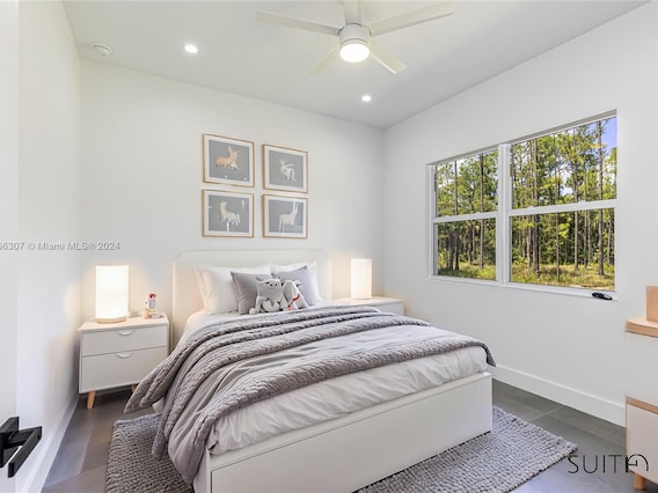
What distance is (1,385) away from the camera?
1.93 ft

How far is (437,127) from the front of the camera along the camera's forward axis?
3.77m

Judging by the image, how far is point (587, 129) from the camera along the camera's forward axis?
8.58 feet

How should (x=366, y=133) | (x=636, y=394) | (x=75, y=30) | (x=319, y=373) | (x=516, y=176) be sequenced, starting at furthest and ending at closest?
(x=366, y=133) → (x=516, y=176) → (x=75, y=30) → (x=636, y=394) → (x=319, y=373)

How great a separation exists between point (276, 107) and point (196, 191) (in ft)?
4.26

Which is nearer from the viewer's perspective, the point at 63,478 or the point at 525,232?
the point at 63,478

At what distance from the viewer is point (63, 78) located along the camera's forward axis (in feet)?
7.74

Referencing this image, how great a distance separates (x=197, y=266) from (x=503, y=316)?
2.85 m

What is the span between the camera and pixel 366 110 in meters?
3.98

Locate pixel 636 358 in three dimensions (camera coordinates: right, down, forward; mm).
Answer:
(2028, 736, 2208)

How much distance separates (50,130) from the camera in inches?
81.0

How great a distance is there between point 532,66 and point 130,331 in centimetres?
390

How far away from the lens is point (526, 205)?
3.03 metres

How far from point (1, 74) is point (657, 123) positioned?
311cm

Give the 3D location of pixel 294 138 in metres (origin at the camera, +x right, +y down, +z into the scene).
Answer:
(-0.38, -1.23, 3.95)

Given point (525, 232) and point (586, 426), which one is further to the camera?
point (525, 232)

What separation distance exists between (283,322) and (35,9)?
7.04 feet

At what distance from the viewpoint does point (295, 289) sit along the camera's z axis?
3.01 m

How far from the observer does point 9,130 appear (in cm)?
64

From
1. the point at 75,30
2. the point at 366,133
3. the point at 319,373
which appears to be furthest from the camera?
the point at 366,133

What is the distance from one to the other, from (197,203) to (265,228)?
73cm

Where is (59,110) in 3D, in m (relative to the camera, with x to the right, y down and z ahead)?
(-1.70, -0.86, 2.26)

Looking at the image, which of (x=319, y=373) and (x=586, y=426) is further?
(x=586, y=426)
